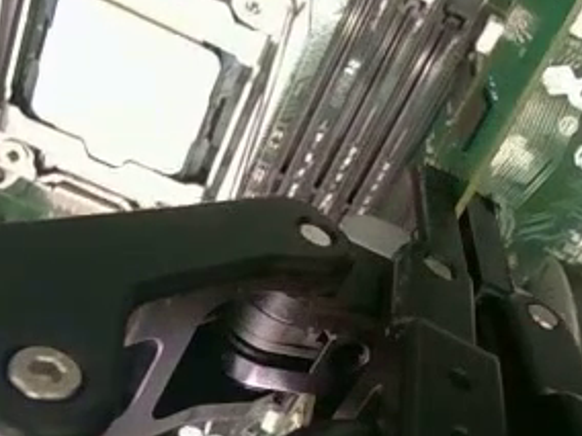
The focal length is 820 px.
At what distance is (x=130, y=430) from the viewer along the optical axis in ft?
0.32

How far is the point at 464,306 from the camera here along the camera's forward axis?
4.79 inches

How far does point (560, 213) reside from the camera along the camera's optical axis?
0.23 m

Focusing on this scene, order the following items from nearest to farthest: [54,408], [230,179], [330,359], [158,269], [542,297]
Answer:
[54,408] → [158,269] → [330,359] → [542,297] → [230,179]

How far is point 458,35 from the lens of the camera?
0.20 metres

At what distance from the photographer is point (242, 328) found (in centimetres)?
11.4

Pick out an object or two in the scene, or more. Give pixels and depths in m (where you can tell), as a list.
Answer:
- socket (130, 80): 0.220 m
- ram (492, 132)

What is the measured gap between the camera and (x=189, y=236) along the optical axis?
0.10 m

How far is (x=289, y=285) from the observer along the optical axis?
4.60 inches

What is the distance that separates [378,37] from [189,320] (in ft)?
0.41

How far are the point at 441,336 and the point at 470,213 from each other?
55mm

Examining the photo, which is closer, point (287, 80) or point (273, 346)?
point (273, 346)

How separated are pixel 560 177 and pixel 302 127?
7.3cm

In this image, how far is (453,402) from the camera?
8.9 cm

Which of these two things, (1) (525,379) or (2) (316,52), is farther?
(2) (316,52)

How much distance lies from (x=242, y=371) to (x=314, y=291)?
1.8 cm

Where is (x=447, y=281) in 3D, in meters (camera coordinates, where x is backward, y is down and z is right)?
(-0.128, 0.010, 0.025)

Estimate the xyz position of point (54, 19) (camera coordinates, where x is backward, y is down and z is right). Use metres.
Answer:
(-0.215, -0.050, -0.059)
